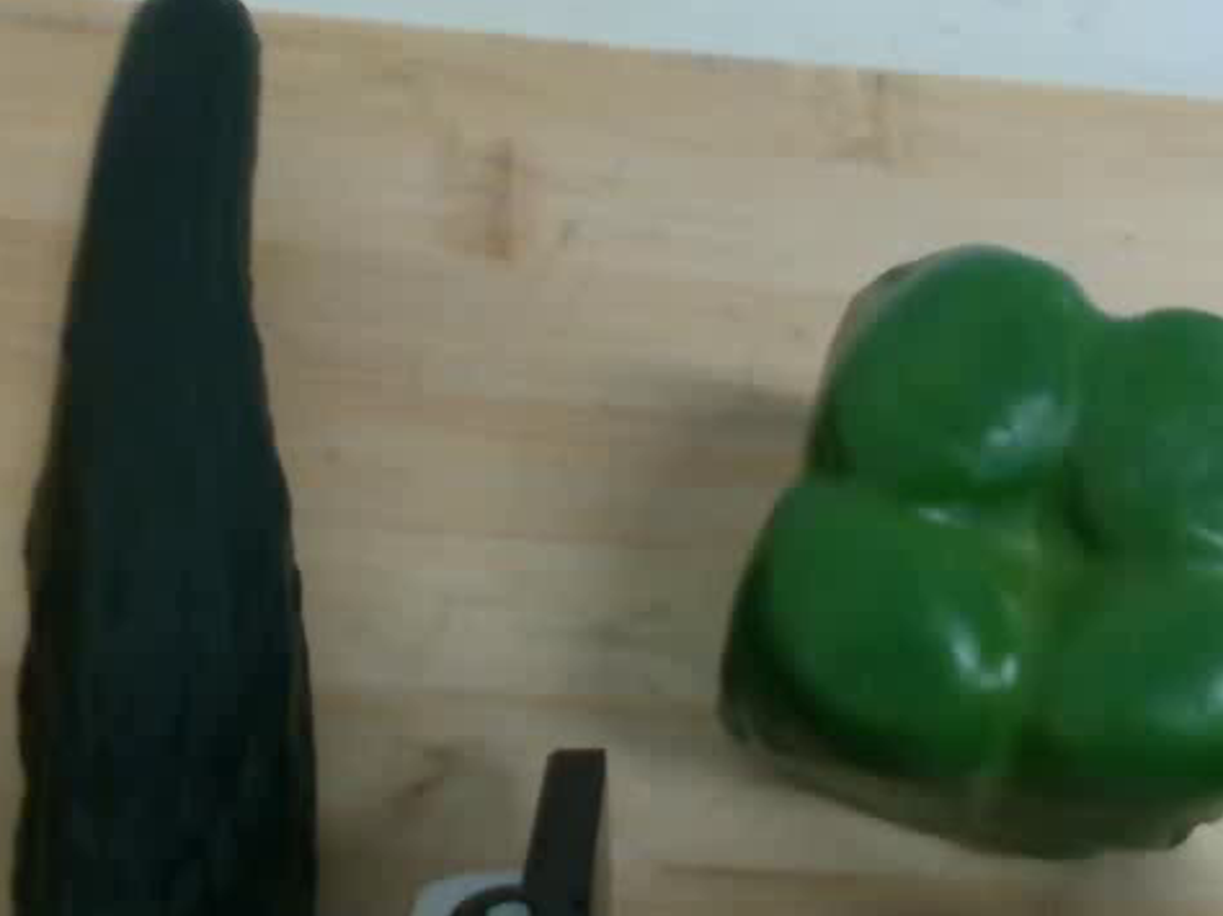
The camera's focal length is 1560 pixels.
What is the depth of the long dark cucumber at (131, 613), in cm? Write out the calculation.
Actual size ≈ 3.6 cm
Endpoints: (29, 605), (302, 629)
Size in pixels = √((302 − 29)² + (629 − 605)²) = 274 px
Distance from the camera = focal length × actual size / size in pixels = 1560 × 3.6 / 274 = 20.5 cm
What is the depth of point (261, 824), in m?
0.196
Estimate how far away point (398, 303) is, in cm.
25.5
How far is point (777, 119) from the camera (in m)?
0.276
